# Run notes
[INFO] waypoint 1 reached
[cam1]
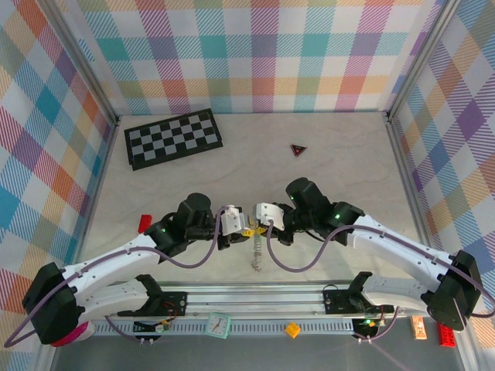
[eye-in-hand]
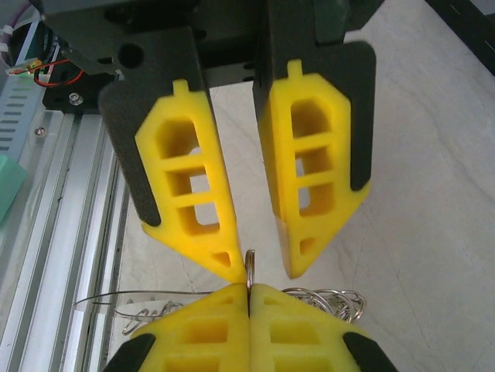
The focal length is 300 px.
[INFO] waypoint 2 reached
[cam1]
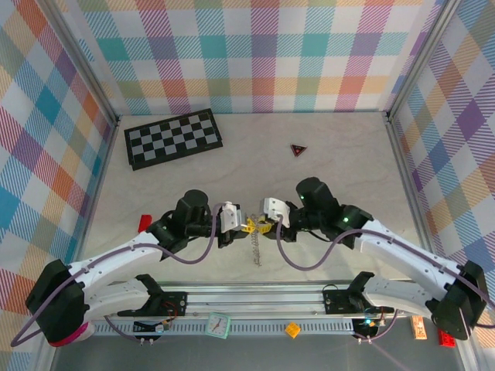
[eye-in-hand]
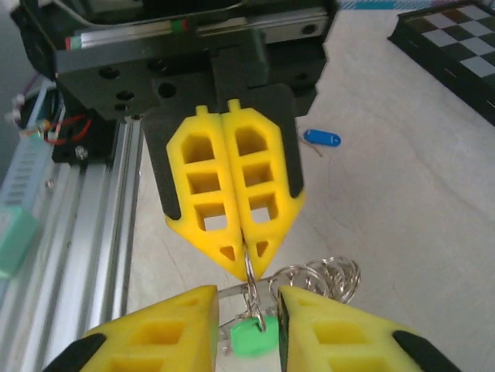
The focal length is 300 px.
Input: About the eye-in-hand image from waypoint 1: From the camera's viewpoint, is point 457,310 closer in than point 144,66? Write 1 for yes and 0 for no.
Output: 0
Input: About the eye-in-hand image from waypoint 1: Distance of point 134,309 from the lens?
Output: 250 mm
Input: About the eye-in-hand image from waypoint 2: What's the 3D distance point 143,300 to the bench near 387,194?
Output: 289 mm
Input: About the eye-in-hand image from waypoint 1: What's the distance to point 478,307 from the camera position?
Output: 278 mm
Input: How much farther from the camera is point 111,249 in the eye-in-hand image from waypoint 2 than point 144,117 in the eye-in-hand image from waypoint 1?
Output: 228 mm
